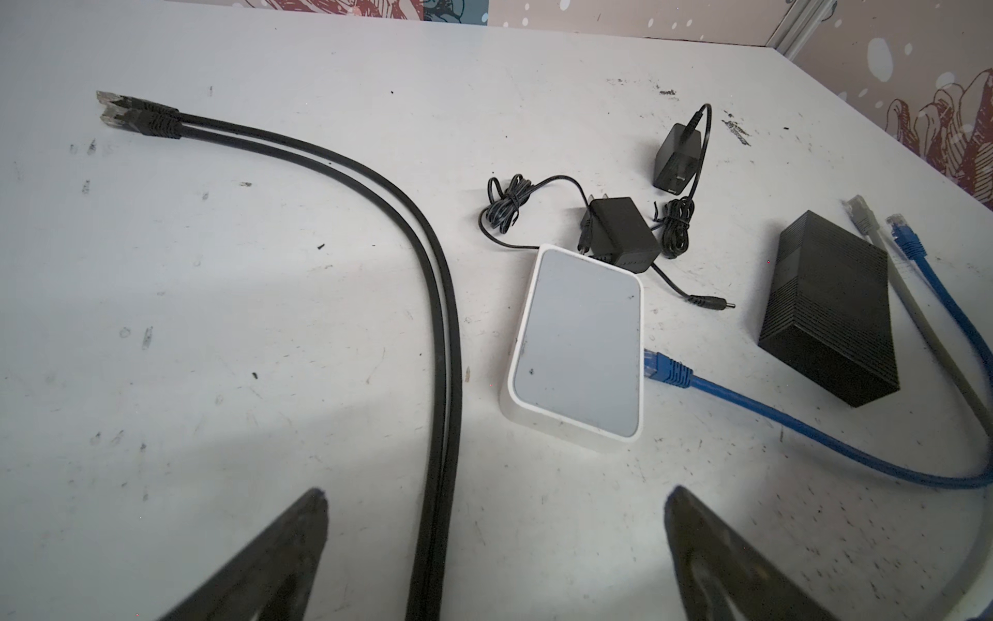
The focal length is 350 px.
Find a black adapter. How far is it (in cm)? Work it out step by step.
Position in the image: (680, 151)
Opposite edges: (670, 193), (686, 127)
Span in pixels = sqrt((686 - 670)**2 + (193 - 127)**2) = 68 px
True span ~ 5.7 cm
Depth = focal length * true span / span in pixels = 350 * 5.7 / 68 = 29.3 cm
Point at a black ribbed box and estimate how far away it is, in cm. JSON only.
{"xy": [825, 326], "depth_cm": 22.2}
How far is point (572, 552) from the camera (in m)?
0.155
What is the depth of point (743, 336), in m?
0.243
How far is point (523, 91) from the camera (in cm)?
36.8
